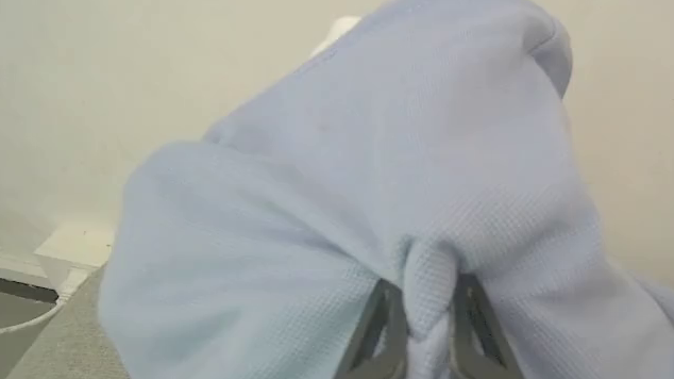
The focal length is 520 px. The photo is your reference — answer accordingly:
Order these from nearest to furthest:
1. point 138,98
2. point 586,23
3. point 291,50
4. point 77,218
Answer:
point 586,23
point 291,50
point 138,98
point 77,218

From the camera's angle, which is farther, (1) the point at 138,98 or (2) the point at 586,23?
(1) the point at 138,98

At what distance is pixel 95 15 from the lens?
0.50 metres

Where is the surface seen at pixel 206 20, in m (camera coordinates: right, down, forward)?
(-0.103, -0.135, 0.459)

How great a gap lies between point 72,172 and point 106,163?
0.06m

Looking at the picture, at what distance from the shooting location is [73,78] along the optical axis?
56.0 cm

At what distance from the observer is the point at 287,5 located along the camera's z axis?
0.42m

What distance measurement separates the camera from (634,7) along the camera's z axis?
32.2cm

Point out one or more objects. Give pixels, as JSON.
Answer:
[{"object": "soft light blue polo shirt", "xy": [428, 130]}]

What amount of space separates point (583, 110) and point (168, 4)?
13.41 inches

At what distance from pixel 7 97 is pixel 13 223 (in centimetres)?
25.0

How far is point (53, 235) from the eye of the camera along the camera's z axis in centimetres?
77.0

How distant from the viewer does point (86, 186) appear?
67.8 cm

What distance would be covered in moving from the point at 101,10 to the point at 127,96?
8.7 centimetres

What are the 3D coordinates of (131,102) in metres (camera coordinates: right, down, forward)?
(-0.193, -0.082, 0.554)

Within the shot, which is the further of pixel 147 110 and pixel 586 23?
pixel 147 110

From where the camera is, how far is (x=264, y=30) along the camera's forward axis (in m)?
0.44

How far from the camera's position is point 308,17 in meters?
0.42
